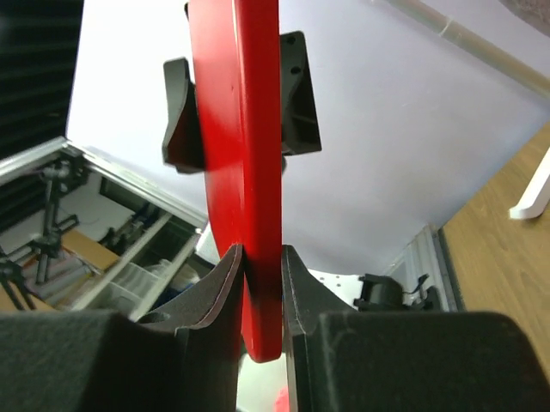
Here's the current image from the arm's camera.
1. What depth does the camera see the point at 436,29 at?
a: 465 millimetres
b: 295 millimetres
a
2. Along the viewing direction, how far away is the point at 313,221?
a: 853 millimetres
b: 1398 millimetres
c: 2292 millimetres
a
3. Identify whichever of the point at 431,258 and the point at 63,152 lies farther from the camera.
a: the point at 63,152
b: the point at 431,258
a
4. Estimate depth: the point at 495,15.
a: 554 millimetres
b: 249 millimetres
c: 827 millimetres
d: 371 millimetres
a
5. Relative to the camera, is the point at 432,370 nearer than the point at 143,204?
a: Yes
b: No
a
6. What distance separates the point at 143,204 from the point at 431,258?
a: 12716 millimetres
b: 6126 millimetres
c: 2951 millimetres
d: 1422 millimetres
c
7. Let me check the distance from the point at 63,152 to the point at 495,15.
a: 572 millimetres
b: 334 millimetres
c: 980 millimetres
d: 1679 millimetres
c
